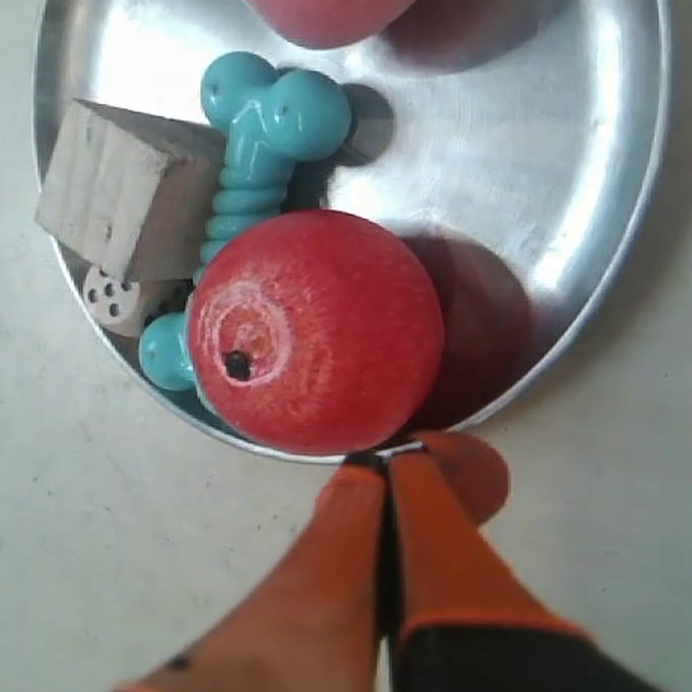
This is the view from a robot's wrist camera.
- Which way, left or right, should you tell someone standing behind the camera and facing the same way to turn so the plate seen at (x=505, y=142) is straight ahead?
- right
- Which side edge of the frame is the plate seen at (x=505, y=142) farthest from: right or left?
- left
